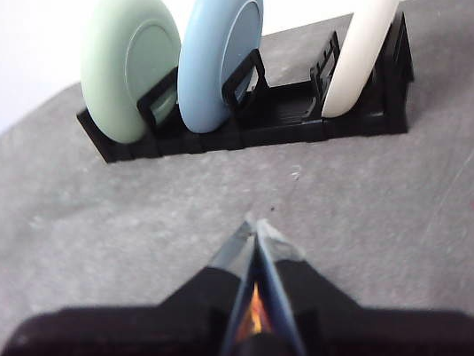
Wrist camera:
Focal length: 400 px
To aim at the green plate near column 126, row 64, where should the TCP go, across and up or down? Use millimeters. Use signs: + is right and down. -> (-144, -2)
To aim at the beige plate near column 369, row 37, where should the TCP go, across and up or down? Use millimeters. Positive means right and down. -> (88, -43)
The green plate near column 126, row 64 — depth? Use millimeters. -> 445
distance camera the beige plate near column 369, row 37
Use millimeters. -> 311
